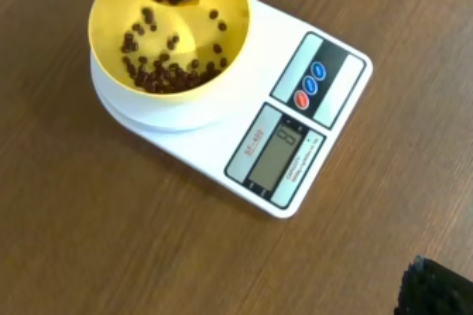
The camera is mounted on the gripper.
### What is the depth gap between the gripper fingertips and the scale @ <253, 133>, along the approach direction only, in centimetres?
24.8 centimeters

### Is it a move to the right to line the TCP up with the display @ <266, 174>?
yes

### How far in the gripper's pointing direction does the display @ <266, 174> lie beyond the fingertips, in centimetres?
22.8 centimeters

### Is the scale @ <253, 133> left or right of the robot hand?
right

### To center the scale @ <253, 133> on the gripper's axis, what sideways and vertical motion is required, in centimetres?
4.5 centimeters to the right, then 9.8 centimeters down

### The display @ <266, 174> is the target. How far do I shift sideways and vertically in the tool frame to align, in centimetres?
5.4 centimeters to the right, then 12.2 centimeters down

